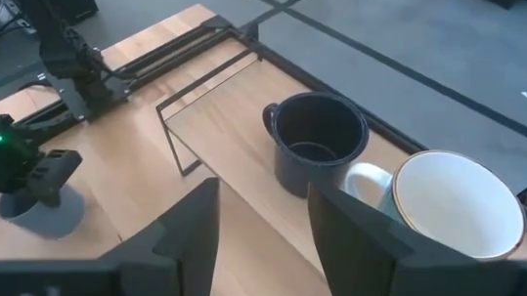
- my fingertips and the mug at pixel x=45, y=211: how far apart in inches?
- The fingertips are 17.3 in from the mug at pixel x=45, y=211.
